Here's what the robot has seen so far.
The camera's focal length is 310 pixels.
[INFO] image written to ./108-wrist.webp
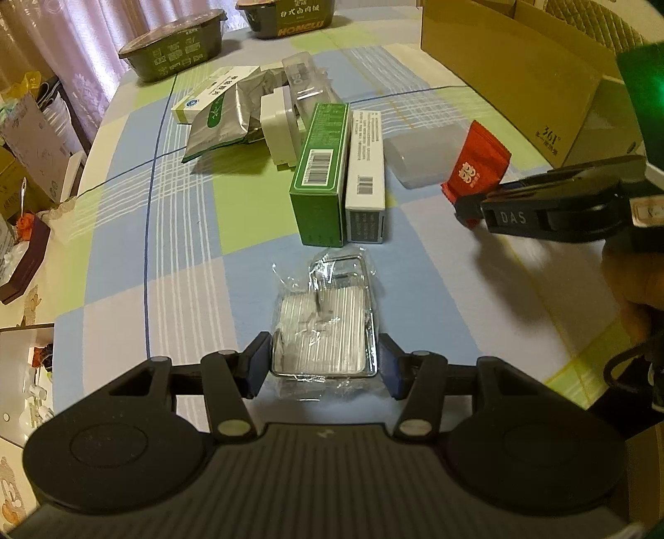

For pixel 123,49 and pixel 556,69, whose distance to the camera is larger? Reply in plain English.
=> Comparing pixel 556,69 and pixel 123,49, the more distant object is pixel 123,49.
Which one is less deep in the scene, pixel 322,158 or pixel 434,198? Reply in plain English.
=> Of pixel 322,158 and pixel 434,198, the lower depth value goes to pixel 322,158.
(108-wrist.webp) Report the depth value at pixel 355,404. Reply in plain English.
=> The camera is separated from pixel 355,404 by 17.4 centimeters.
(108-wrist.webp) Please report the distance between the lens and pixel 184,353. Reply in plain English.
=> The range from the camera to pixel 184,353 is 19.7 centimeters.
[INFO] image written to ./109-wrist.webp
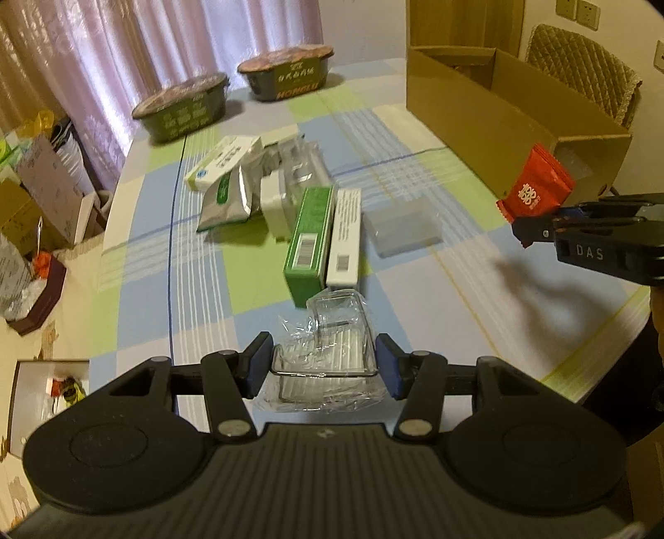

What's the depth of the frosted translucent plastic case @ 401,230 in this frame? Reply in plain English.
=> By my estimate, the frosted translucent plastic case @ 401,230 is 33.7 centimeters from the camera.
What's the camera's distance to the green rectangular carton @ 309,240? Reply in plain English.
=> Seen from the camera, the green rectangular carton @ 309,240 lies at a depth of 27.2 centimeters.
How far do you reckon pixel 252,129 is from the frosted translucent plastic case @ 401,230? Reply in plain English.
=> The actual distance between pixel 252,129 and the frosted translucent plastic case @ 401,230 is close to 35.8 centimeters.
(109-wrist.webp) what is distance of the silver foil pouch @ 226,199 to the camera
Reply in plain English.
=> The estimated depth of the silver foil pouch @ 226,199 from the camera is 33.9 centimeters.
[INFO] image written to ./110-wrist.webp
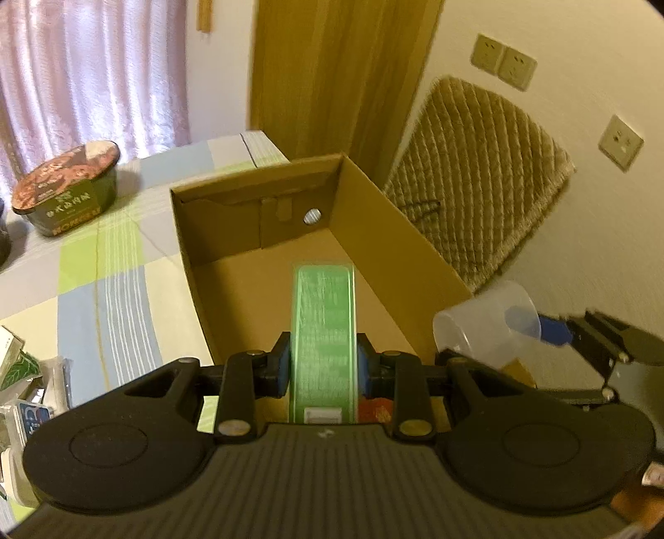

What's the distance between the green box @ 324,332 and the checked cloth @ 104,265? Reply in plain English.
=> From the green box @ 324,332 to the checked cloth @ 104,265 it is 39.2 centimeters.
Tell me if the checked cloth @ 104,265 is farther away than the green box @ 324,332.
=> yes
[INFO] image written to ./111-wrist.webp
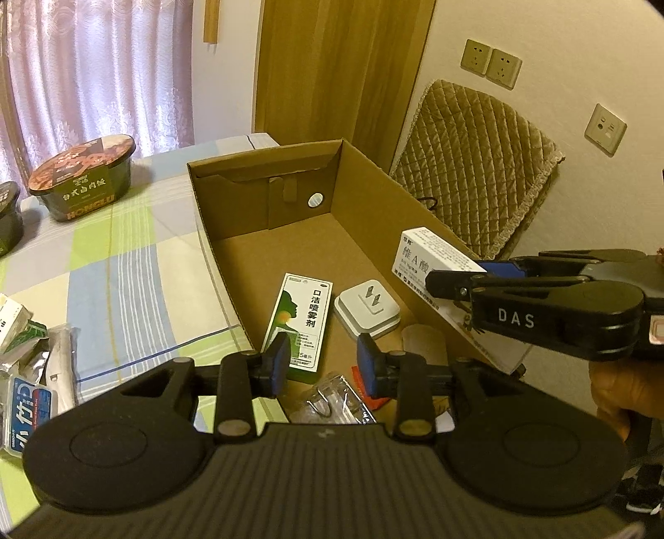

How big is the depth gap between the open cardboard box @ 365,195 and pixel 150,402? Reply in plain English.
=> Seen from the camera, the open cardboard box @ 365,195 lies further off than pixel 150,402 by about 33.5 centimeters.
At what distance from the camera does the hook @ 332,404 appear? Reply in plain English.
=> The hook @ 332,404 has a depth from the camera of 27.6 centimeters.
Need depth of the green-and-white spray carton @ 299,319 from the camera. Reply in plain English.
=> Along the camera's viewing axis, the green-and-white spray carton @ 299,319 is 31.4 centimeters out.
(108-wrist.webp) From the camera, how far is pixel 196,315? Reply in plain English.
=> The scene depth at pixel 196,315 is 21.1 centimeters.
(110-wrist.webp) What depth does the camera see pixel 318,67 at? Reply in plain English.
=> Pixel 318,67 appears at a camera distance of 59.0 centimeters.
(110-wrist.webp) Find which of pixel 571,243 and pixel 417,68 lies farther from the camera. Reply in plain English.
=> Comparing pixel 571,243 with pixel 417,68, the object at greater depth is pixel 417,68.
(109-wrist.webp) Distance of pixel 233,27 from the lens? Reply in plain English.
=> The scene depth at pixel 233,27 is 114.3 centimeters.
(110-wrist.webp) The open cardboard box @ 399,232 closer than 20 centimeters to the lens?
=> no
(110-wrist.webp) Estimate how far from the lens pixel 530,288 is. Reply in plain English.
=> The range from the camera to pixel 530,288 is 70.1 centimeters.
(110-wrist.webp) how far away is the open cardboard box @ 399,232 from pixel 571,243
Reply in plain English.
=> Pixel 571,243 and the open cardboard box @ 399,232 are 55.5 centimeters apart.
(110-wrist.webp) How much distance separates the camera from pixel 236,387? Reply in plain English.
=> The range from the camera to pixel 236,387 is 7.8 centimeters.
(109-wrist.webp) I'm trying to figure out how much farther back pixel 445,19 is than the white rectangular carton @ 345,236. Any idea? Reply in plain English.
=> Taking the white rectangular carton @ 345,236 as the reference, pixel 445,19 is farther away by 35.4 centimeters.
